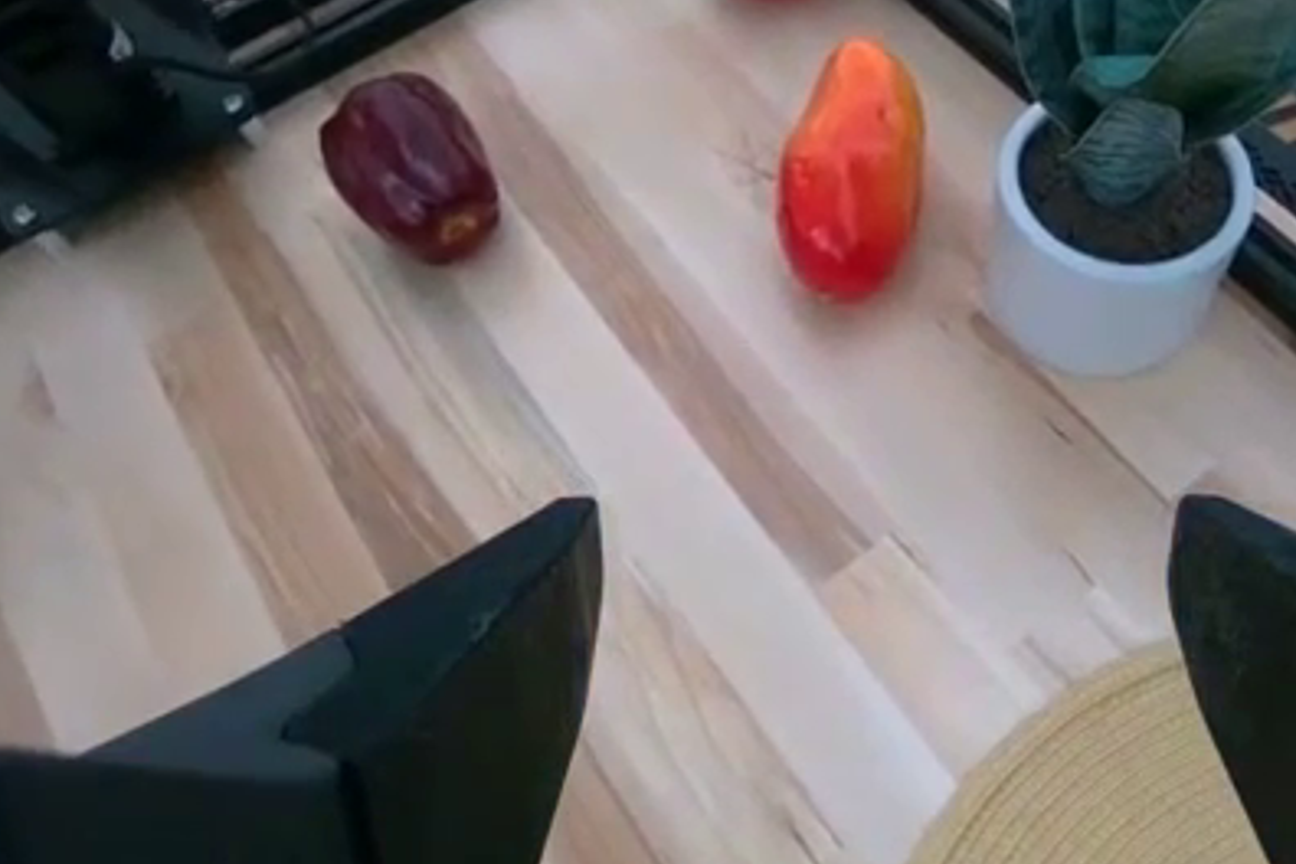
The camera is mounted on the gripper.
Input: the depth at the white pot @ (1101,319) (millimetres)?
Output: 403 millimeters
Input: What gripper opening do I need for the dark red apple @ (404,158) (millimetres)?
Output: 85 millimeters
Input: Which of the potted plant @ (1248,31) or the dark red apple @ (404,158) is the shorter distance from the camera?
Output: the potted plant
